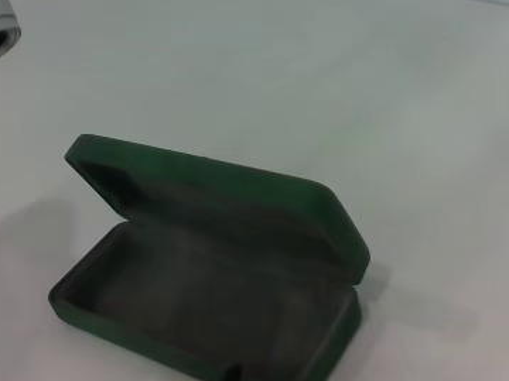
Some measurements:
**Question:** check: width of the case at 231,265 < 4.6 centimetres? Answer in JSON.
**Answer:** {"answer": false}

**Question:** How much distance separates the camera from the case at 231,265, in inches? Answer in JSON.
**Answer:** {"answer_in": 17.6}

